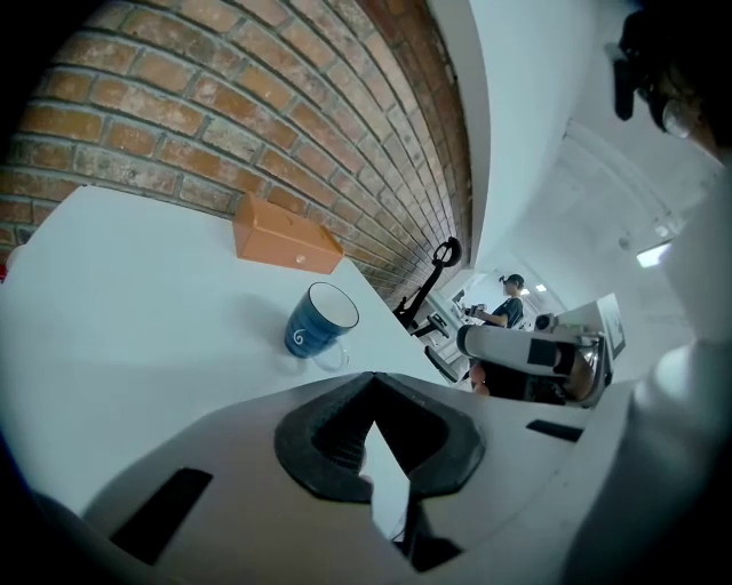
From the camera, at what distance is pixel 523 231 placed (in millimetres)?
2114

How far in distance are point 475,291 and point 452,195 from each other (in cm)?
398.0

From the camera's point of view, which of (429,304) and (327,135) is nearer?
(327,135)

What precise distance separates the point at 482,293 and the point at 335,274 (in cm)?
452.6

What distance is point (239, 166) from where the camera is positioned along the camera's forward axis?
24.9cm

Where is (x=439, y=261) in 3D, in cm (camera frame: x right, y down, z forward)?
(34.7, -14.5, 81.1)

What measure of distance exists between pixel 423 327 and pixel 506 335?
132.3 cm

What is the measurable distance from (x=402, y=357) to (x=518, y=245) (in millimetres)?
2969

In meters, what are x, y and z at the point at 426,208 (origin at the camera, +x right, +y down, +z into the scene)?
(0.266, -0.386, 0.747)

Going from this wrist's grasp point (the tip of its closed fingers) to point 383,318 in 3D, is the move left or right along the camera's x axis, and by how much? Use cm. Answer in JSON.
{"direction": "right", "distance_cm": 3.5}

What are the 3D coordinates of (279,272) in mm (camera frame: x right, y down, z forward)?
(-179, -36, 323)

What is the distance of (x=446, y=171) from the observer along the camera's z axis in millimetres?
622

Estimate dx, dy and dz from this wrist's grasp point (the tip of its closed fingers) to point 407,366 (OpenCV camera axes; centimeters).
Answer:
(8.6, 13.3, 29.0)

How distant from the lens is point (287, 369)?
0.649 ft

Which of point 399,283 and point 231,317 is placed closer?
point 231,317

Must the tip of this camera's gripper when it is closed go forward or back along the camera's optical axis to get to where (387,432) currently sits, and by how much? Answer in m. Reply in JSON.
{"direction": "back", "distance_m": 0.018}

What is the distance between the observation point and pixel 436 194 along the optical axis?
0.710 meters

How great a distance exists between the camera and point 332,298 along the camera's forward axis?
239 mm

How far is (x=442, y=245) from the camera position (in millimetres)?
967

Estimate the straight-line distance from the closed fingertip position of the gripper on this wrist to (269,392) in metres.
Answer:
0.143

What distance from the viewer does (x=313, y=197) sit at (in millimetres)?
409

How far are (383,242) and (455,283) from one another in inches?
88.91

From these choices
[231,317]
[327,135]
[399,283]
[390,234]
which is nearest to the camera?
[231,317]

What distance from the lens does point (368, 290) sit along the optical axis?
0.586 m

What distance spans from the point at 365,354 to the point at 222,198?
17.31 inches

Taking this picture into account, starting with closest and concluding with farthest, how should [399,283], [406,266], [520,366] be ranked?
[520,366]
[406,266]
[399,283]
